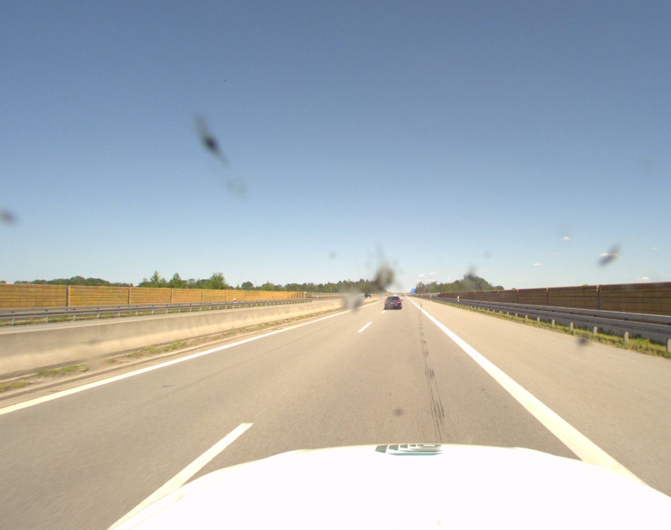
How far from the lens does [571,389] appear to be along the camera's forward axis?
564cm

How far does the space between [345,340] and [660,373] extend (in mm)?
9154

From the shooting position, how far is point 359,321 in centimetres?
2318

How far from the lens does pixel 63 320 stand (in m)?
28.2

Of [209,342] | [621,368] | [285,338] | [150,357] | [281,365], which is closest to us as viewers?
[621,368]

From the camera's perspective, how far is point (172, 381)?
25.6ft

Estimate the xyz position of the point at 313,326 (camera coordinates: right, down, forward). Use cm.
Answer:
(-96, 307, 2055)

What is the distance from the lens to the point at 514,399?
5.40m

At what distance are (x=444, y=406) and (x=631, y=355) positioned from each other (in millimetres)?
6471

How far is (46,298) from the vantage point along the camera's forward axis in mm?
28813

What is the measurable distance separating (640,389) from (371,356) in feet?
19.4

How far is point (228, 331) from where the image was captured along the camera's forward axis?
688 inches

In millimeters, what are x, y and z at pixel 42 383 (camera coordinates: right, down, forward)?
(-5067, 2117, 8022)

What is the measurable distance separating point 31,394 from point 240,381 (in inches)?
127

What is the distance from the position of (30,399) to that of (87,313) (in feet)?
82.9

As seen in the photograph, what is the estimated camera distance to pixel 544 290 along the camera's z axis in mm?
21527

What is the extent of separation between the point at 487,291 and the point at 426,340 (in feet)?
89.5

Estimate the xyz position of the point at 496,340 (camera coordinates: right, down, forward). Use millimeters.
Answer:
(5214, 2398, 12202)

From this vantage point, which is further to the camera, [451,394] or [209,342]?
[209,342]

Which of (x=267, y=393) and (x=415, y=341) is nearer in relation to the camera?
(x=267, y=393)

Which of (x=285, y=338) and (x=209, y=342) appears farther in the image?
(x=285, y=338)

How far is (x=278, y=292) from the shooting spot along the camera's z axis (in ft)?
245

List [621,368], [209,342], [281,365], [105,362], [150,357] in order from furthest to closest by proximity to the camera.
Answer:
1. [209,342]
2. [150,357]
3. [105,362]
4. [281,365]
5. [621,368]
